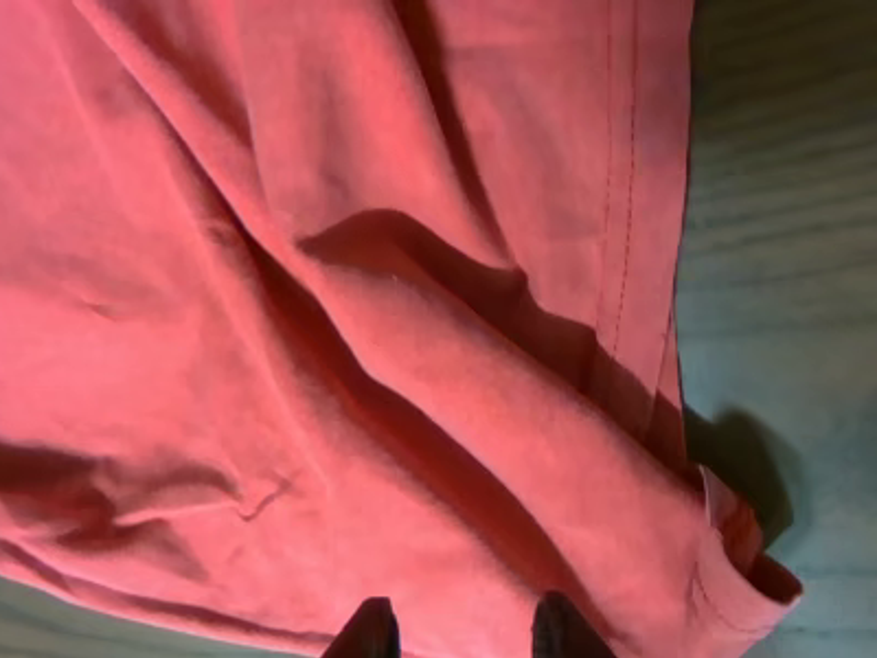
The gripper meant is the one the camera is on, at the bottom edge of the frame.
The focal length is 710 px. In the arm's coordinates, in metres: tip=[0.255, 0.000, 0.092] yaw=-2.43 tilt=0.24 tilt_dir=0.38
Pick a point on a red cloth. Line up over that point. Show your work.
Red cloth: pixel (220, 259)
Spot straight below the gripper: (547, 405)
Offset right in the picture: about -0.094 m
Offset up in the picture: about 0.032 m
Picture right, in the arm's axes = (cos(yaw), sin(yaw)) = (cos(-2.43), sin(-2.43)) = (-0.757, -0.653)
Picture up, in the arm's axes = (-sin(yaw), cos(yaw)) = (0.653, -0.757)
Move = offset right * picture right + offset up * picture up = -0.094 * (-0.757, -0.653) + 0.032 * (0.653, -0.757) = (0.092, 0.037) m
Goal = tip + move = (0.255, 0.000) + (0.092, 0.037) = (0.347, 0.037) m
Distance to move = sqrt(0.092^2 + 0.037^2) = 0.099 m
Lined up to begin with (within 0.02 m)? 0.099 >= 0.02, so no
